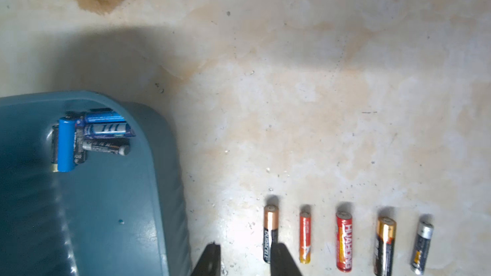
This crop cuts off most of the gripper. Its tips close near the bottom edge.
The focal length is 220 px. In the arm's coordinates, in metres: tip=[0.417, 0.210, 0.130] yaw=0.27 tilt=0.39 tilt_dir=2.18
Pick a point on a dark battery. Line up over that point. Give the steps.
Dark battery: at (386, 227)
Going straight down, the gripper lands at: (256, 176)
Offset right in the picture ≈ 0.110 m
Offset up in the picture ≈ -0.034 m
Picture right, in the arm's axes = (cos(yaw), sin(yaw)) = (cos(0.27), sin(0.27)) = (0.964, 0.267)
Picture up, in the arm's axes = (-sin(yaw), cos(yaw)) = (-0.267, 0.964)
Move = offset right × picture right + offset up × picture up = 0.110 × (0.964, 0.267) + (-0.034) × (-0.267, 0.964) = (0.115, -0.003) m
Goal = tip + move = (0.417, 0.210) + (0.115, -0.003) = (0.532, 0.207) m
Length of the move = √(0.115² + (-0.003)²) = 0.115 m
Already lined up (within 0.02 m)? 0.115 ≥ 0.02, so no
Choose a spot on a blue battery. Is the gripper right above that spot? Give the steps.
Blue battery: at (66, 123)
Going straight down, the gripper lands at: (256, 176)
Offset right in the picture ≈ -0.175 m
Offset up in the picture ≈ 0.045 m
Picture right, in the arm's axes = (cos(yaw), sin(yaw)) = (cos(0.27), sin(0.27)) = (0.964, 0.267)
Picture up, in the arm's axes = (-sin(yaw), cos(yaw)) = (-0.267, 0.964)
Move = offset right × picture right + offset up × picture up = -0.175 × (0.964, 0.267) + 0.045 × (-0.267, 0.964) = (-0.181, -0.003) m
Goal = tip + move = (0.417, 0.210) + (-0.181, -0.003) = (0.236, 0.207) m
Length of the move = √((-0.181)² + (-0.003)²) = 0.181 m
Lined up (within 0.02 m)? 0.181 ≥ 0.02, so no
